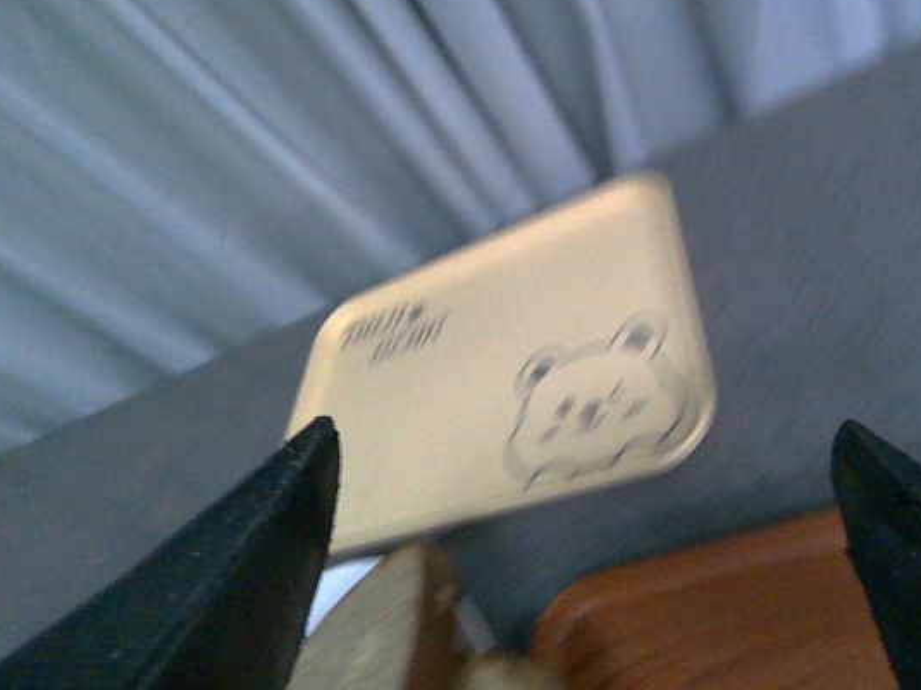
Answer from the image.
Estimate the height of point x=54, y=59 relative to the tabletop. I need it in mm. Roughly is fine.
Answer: 283
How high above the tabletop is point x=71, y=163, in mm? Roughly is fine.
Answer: 225
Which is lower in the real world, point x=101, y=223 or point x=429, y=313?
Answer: point x=429, y=313
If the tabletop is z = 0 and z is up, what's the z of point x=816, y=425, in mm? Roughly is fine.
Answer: 0
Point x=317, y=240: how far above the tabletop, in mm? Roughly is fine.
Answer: 70
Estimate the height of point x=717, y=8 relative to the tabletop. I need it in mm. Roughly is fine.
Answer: 89
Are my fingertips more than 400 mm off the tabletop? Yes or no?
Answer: no
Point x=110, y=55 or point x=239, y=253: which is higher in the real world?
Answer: point x=110, y=55
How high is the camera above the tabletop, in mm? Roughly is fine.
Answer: 297
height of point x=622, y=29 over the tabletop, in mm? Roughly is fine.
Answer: 103
